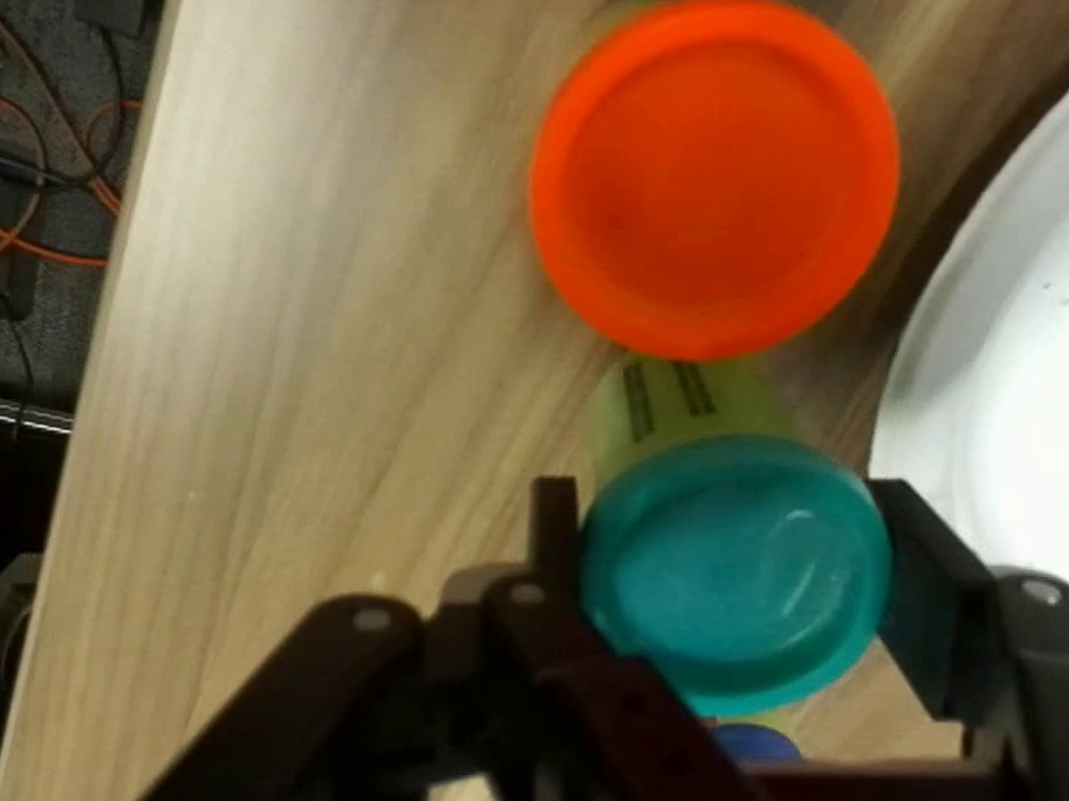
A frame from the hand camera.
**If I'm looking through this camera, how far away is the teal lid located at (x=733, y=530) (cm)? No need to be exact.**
15 centimeters

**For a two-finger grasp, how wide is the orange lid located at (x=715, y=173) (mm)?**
50 millimeters

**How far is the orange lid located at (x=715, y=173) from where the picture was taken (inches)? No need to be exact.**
6 inches

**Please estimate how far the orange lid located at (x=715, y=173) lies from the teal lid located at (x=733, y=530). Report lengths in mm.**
53 millimeters

